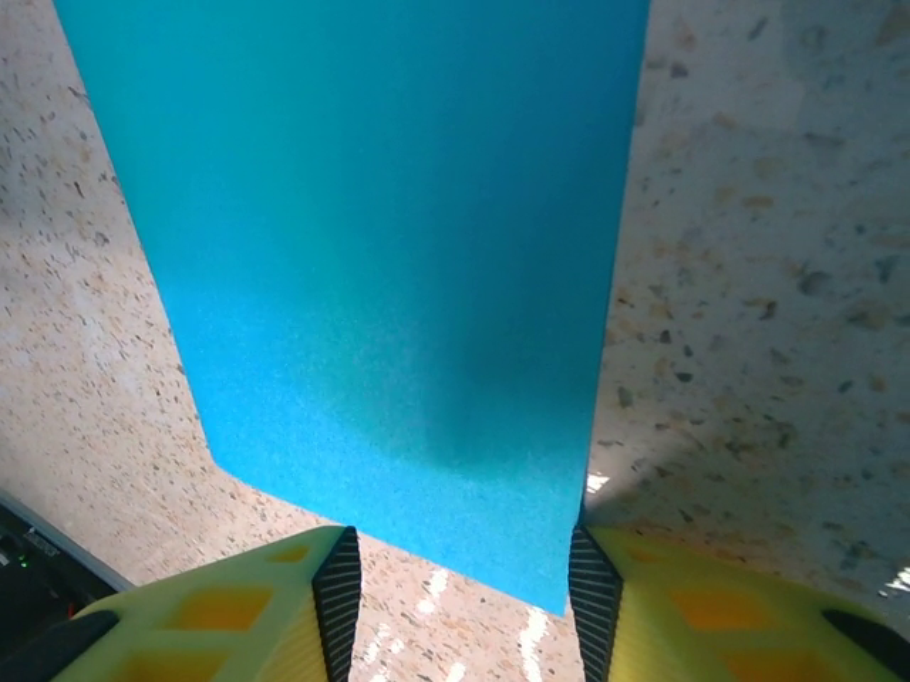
(1) Report the horizontal and vertical correction that brings the gripper in line with the blue paper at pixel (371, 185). In millimeters, please. Just the number. Count left and down as positive.
Solution: [+14, -57]
(2) How far away from the viewer does the blue paper sit? In millimeters, please. Just the number.
Solution: 81
